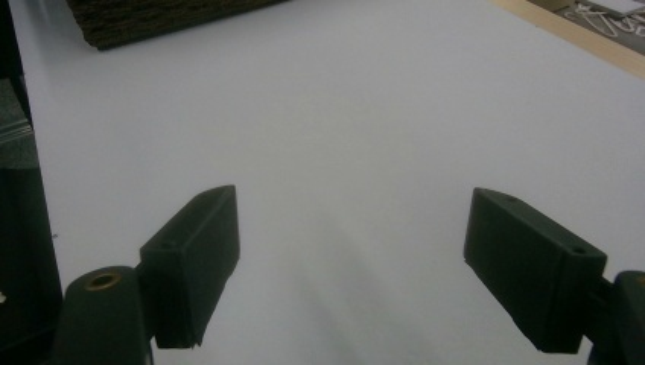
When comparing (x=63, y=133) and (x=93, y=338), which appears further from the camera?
(x=63, y=133)

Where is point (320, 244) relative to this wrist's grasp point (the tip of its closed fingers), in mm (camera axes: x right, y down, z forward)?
(-10, 33, 98)

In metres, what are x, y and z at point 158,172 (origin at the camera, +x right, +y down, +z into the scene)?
(-0.119, -0.007, 0.241)

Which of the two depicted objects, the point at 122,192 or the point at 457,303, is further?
the point at 122,192

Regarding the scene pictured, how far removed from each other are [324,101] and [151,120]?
5.79 inches

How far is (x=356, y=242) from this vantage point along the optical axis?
0.212m

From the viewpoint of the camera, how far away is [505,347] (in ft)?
0.577

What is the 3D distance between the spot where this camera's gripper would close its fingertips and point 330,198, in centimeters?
11.9

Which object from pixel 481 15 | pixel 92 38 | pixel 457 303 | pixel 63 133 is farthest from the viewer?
pixel 481 15

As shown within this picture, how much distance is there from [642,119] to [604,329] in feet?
1.068

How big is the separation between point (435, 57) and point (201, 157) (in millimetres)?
251

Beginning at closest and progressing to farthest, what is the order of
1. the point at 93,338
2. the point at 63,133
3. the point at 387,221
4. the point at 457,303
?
1. the point at 93,338
2. the point at 457,303
3. the point at 387,221
4. the point at 63,133

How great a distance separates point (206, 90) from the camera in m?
0.298

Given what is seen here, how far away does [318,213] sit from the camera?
0.734 feet

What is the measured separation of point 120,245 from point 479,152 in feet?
0.864

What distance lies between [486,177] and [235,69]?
0.797ft

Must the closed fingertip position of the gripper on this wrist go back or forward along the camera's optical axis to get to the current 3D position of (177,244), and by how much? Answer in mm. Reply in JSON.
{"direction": "back", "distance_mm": 46}

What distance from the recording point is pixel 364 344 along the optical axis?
0.176m

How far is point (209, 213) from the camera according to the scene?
0.260 ft

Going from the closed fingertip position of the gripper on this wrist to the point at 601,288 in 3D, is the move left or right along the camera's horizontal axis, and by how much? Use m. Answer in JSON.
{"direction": "right", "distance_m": 0.048}

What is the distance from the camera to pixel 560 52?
1.140 feet

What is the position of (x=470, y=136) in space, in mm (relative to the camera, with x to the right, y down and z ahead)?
(122, -38, 270)

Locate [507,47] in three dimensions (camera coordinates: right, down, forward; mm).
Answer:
(199, -144, 352)

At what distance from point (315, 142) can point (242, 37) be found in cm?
17.2

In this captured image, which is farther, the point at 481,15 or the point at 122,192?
the point at 481,15

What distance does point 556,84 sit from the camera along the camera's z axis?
0.314 m

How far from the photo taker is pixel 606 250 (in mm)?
210
